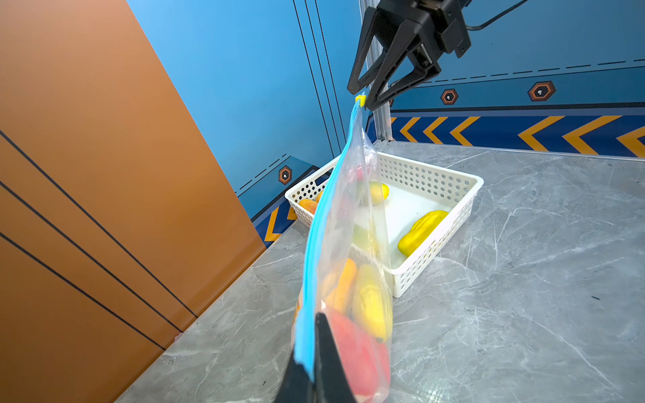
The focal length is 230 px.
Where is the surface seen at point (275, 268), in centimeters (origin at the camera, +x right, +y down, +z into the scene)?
(-8.9, 14.8, 50.4)

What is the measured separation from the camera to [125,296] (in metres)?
0.386

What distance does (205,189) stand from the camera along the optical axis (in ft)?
1.480

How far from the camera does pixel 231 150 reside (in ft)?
1.562

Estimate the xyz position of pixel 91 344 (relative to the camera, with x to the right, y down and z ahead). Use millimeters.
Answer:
(-363, 223, 365)

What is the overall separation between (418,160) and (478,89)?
0.225 m

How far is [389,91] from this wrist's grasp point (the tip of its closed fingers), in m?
0.243

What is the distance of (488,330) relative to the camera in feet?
1.005

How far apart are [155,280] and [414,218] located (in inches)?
20.68

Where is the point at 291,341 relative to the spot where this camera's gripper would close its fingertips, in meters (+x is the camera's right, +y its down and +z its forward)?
(-0.040, 0.172, 0.277)

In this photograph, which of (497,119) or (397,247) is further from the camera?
(497,119)

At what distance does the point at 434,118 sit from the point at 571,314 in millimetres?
573

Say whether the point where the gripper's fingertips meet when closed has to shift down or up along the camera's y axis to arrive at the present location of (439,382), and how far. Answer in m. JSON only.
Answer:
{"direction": "down", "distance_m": 0.165}

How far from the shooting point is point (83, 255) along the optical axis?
338mm

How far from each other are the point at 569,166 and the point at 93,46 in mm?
857

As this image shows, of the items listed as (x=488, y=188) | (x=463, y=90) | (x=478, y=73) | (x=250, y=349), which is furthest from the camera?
(x=463, y=90)

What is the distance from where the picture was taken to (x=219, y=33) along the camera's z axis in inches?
16.33

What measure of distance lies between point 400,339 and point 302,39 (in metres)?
0.611

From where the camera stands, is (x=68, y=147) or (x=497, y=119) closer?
(x=68, y=147)

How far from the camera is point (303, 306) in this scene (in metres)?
0.088

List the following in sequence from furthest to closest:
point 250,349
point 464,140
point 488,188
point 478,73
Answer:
point 464,140 → point 478,73 → point 488,188 → point 250,349

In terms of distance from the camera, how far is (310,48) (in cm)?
56.8

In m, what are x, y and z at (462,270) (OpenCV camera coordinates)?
(0.244, 0.114, 0.377)

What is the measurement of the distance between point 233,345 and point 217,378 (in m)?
0.048

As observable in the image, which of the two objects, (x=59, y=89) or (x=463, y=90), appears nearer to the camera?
(x=59, y=89)

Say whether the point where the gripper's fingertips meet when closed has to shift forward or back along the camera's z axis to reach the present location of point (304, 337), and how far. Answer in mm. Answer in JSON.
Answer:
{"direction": "back", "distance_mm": 18}

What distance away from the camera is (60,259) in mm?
321
